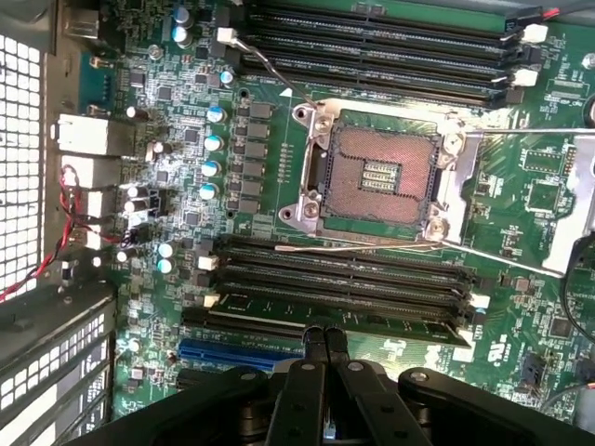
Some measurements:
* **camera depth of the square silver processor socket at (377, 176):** 201 millimetres
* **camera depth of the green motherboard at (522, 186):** 200 millimetres
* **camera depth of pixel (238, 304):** 196 millimetres
